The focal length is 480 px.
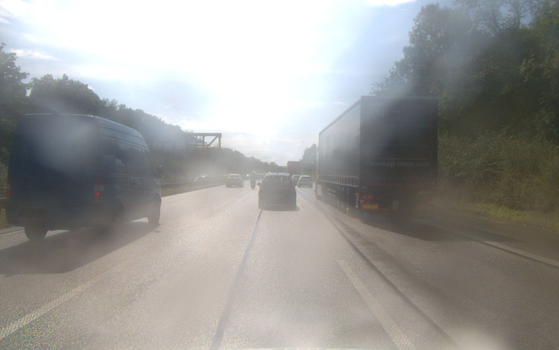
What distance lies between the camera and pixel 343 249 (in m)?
9.71

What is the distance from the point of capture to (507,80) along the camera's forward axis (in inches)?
1166

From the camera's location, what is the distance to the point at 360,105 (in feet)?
50.6

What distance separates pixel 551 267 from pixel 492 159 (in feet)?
67.0

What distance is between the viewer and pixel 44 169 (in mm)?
8873

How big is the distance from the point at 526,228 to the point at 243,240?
8.78m

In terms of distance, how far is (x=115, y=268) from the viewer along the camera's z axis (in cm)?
754

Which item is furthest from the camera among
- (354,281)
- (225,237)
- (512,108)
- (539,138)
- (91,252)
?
(512,108)

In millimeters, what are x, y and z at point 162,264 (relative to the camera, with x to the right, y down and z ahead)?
(-1956, 1415, 7974)

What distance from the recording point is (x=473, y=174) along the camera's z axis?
27826 mm

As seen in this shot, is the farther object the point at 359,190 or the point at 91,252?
the point at 359,190

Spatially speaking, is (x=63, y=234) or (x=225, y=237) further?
(x=225, y=237)

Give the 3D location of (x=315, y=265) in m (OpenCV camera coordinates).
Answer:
(0.61, 1.47, 8.17)

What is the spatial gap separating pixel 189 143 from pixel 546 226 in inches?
2731

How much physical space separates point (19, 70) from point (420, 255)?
68255mm

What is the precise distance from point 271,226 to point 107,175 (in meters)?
5.73

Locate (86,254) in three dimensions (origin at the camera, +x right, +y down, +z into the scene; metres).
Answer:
(-3.59, 1.41, 8.92)

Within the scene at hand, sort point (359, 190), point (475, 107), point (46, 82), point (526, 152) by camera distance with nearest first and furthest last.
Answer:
point (359, 190) < point (526, 152) < point (475, 107) < point (46, 82)

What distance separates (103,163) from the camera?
385 inches

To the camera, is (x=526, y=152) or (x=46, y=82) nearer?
(x=526, y=152)

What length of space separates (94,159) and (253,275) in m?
4.25

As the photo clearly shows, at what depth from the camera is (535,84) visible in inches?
1287

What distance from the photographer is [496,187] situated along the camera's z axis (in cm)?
2512
